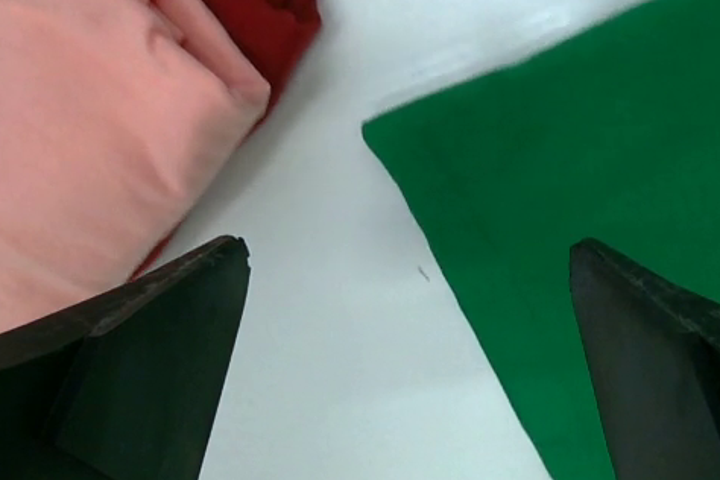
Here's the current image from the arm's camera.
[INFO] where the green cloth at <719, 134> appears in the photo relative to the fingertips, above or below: above
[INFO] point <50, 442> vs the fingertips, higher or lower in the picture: lower
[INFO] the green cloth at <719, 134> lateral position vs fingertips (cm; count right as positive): +9.9
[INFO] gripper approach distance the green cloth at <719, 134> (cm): 4.9
